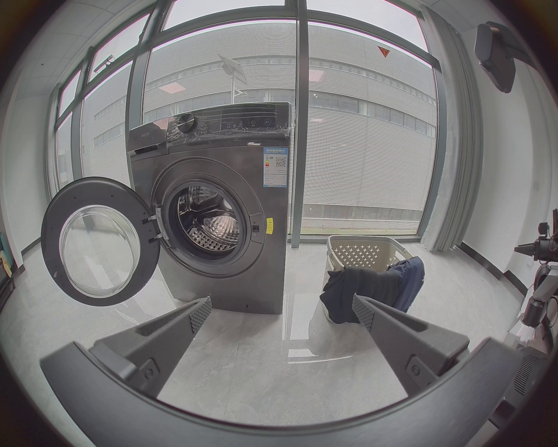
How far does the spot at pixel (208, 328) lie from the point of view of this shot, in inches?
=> Approx. 22.3 inches.
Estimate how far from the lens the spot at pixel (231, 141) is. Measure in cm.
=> Approx. 37.0 centimetres.
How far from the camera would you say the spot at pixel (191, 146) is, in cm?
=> Approx. 37.5 centimetres.
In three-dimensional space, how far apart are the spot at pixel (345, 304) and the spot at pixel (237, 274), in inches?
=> Approx. 16.2 inches.
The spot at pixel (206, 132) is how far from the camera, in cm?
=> Approx. 35.5 centimetres.
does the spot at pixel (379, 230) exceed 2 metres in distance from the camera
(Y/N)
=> N.
